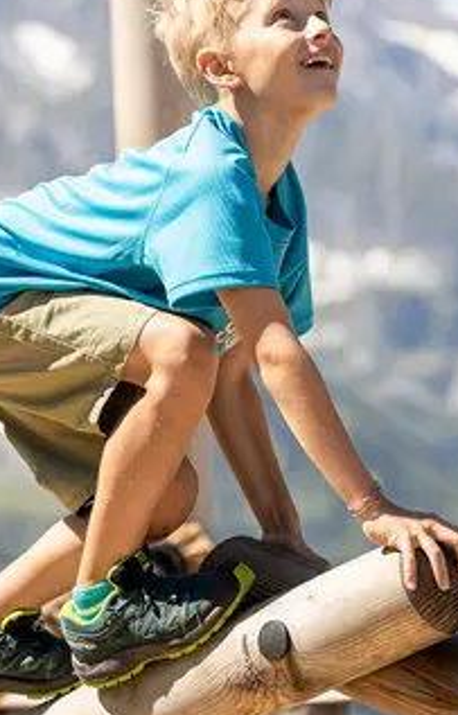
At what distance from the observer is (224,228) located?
10.6 feet

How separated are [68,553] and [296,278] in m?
0.65

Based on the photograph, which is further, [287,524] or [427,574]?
[287,524]

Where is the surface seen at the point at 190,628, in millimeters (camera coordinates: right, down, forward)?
(-61, 428, 3272)

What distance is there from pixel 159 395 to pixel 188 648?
1.34 feet

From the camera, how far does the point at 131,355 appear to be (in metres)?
3.32

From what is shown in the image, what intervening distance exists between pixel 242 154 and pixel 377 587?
2.44ft

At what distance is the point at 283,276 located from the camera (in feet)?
12.2

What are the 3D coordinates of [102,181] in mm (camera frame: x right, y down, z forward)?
(-215, -299, 3518)

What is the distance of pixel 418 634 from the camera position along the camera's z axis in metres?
3.08

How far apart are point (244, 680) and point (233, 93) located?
0.97 metres

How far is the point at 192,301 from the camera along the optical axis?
128 inches

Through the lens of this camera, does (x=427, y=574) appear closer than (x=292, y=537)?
Yes

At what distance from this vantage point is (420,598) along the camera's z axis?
3.02m

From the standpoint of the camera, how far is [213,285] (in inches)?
125

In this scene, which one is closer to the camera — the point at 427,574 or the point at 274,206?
the point at 427,574

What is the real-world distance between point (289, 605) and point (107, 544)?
1.10 feet

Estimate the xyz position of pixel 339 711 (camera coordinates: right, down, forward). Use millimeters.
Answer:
(273, 875, 5106)

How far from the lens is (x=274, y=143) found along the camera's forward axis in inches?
135

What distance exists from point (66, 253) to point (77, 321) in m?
0.16

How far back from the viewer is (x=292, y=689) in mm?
3201
